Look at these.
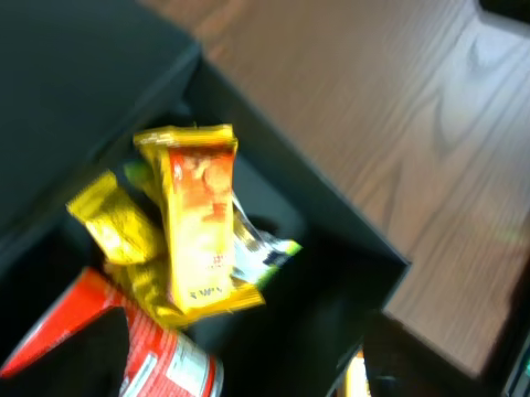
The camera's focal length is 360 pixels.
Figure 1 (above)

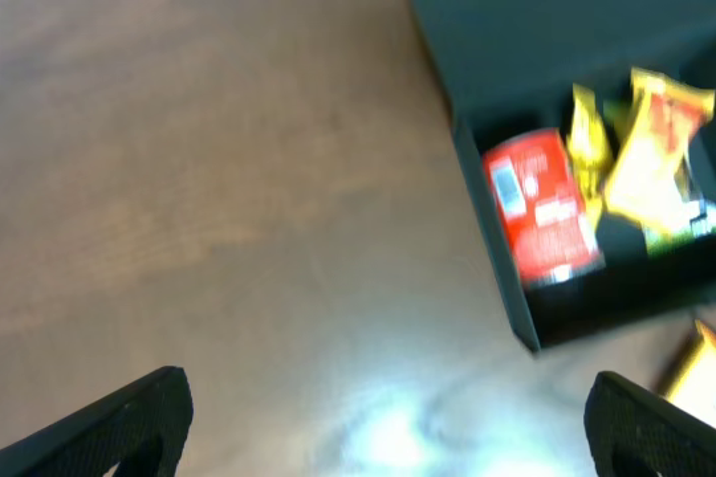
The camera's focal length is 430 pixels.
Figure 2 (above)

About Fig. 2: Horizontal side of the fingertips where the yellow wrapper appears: right
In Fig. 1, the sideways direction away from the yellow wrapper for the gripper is right.
